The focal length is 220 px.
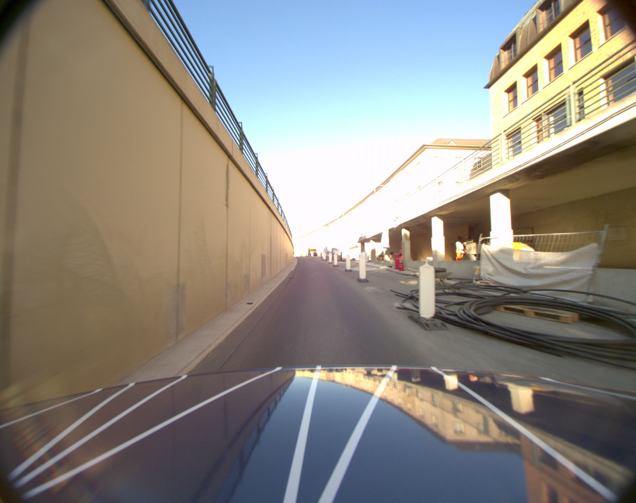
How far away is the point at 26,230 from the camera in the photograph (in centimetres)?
176

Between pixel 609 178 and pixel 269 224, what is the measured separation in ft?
40.0

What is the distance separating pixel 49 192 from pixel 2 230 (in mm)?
454

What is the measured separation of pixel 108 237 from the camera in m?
2.45

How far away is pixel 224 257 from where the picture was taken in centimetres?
553

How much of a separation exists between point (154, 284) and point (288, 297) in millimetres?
5423

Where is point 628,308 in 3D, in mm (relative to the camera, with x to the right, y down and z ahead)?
(6517, 1147, 4716)

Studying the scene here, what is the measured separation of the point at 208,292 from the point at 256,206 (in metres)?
4.77

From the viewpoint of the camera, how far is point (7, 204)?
65.0 inches

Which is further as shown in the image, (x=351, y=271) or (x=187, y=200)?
(x=351, y=271)

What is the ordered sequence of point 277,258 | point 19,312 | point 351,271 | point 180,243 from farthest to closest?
point 351,271, point 277,258, point 180,243, point 19,312

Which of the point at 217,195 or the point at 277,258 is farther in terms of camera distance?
the point at 277,258

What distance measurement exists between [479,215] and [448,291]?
696cm

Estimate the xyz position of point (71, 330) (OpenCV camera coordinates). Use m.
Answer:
(-2.30, 0.70, 2.07)

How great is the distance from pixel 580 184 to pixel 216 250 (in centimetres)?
1151

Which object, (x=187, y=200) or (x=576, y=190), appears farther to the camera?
(x=576, y=190)

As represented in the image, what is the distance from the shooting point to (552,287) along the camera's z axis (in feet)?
20.0

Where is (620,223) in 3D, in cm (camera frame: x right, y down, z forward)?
(1120, -114, 831)

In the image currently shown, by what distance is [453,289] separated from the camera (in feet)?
28.1

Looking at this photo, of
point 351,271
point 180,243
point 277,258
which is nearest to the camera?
point 180,243

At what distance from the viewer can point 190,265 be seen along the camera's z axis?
13.3ft

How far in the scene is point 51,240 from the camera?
1.93 meters

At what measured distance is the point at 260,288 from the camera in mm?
9314
